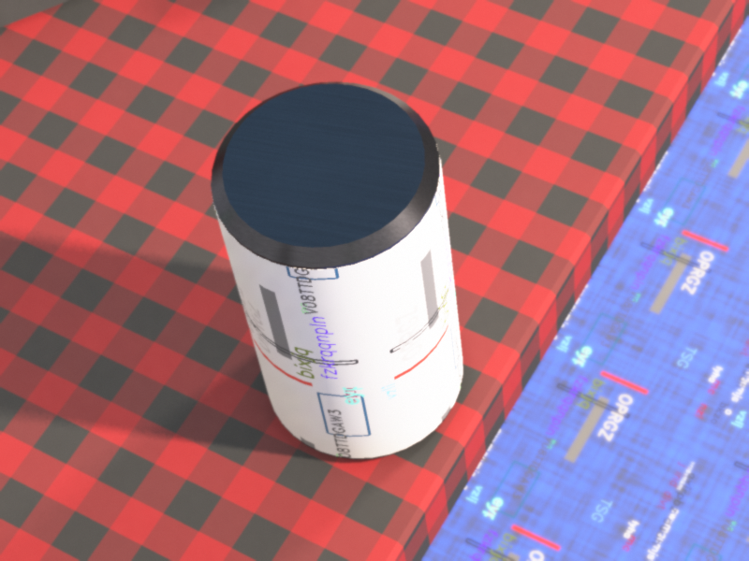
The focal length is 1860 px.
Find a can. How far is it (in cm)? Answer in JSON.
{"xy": [343, 265], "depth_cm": 51.2}
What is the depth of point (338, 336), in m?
0.54
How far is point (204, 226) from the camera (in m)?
0.67
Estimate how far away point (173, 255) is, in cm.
66.4
